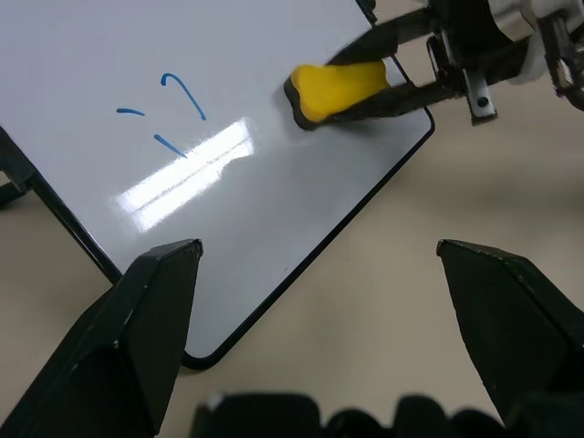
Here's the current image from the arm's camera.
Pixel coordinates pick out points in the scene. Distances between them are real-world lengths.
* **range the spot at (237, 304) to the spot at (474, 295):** 11.8 cm
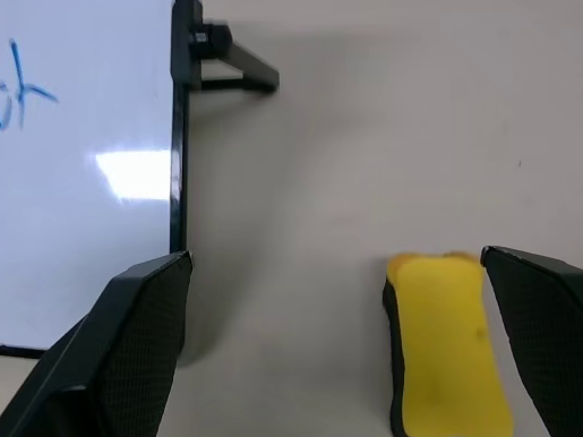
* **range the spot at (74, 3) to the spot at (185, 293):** 15.3 cm
